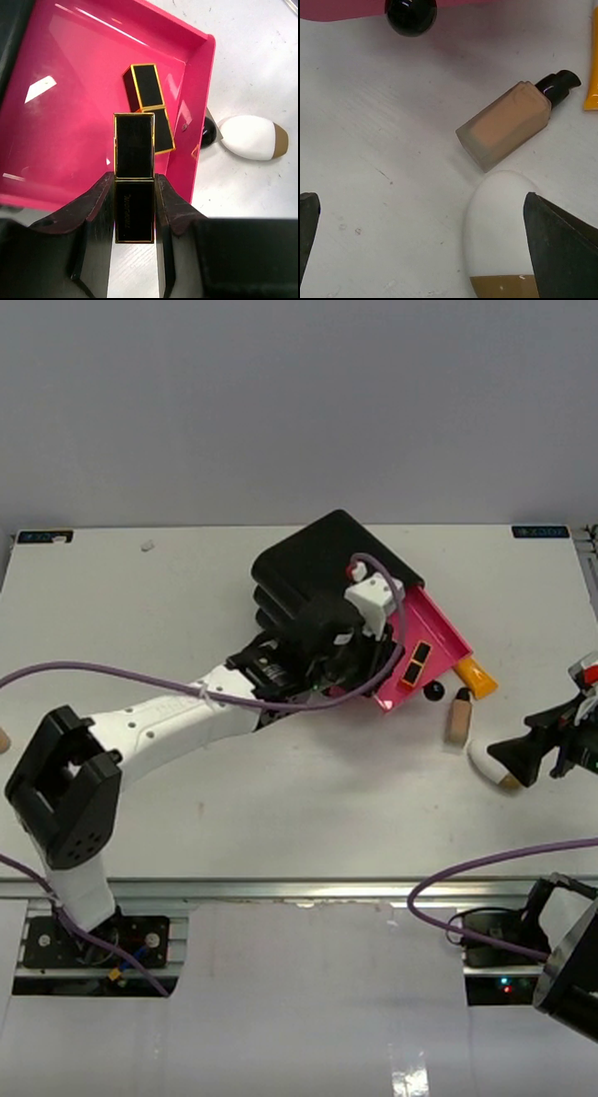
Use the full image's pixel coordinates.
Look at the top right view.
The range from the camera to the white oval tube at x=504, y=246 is 10 inches.
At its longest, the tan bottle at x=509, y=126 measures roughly 4 inches.
